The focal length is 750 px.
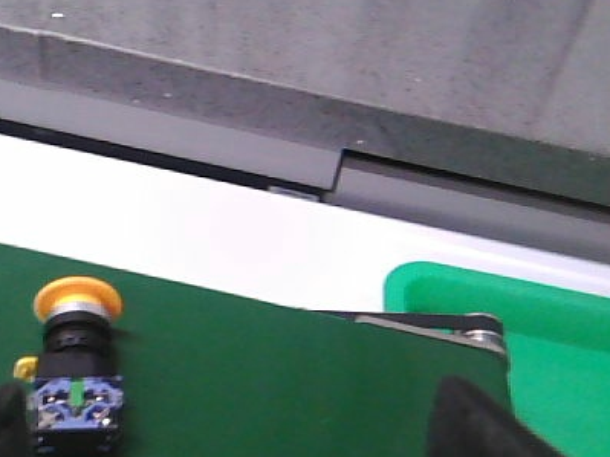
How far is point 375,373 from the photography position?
367 millimetres

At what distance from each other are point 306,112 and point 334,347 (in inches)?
7.99

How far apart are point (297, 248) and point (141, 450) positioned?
24.3 cm

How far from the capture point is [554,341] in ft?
1.673

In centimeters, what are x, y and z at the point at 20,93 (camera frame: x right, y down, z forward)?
(-20.7, -9.8, 53.5)

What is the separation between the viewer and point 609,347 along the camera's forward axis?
0.511 meters

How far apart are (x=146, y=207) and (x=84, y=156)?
0.234ft

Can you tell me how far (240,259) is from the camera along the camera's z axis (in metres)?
0.506

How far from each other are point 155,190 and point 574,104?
310mm

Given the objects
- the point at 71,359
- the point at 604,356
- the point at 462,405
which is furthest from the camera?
the point at 604,356

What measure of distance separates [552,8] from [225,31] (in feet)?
1.091

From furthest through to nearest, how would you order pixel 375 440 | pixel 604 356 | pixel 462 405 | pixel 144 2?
pixel 144 2 > pixel 604 356 > pixel 375 440 > pixel 462 405

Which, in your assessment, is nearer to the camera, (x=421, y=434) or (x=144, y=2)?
(x=421, y=434)

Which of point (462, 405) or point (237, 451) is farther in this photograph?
point (237, 451)

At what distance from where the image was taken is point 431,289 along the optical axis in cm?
49.1

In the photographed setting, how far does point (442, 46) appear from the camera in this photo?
2.001ft

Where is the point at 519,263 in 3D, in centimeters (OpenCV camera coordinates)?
(15.4, 2.6, 56.8)

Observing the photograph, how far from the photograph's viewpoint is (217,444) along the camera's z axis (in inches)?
12.52

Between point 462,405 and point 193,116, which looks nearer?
point 462,405

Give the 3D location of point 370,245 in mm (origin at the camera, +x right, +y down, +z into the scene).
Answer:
(47, 12, 547)

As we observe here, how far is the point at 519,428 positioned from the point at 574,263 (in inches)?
20.44

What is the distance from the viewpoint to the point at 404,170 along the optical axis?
0.565 metres

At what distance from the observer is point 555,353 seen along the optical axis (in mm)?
503
